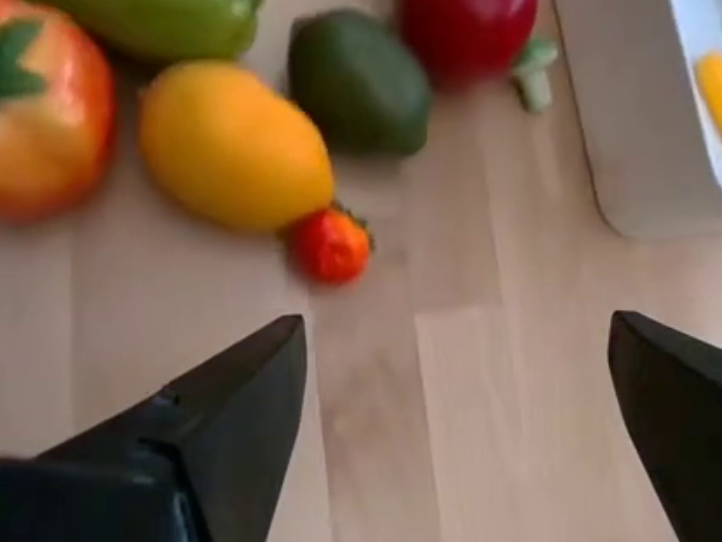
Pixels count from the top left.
- the dark green fruit at 354,72 width, estimated: 59mm
- the dark green fruit at 354,72 range from camera: 233mm
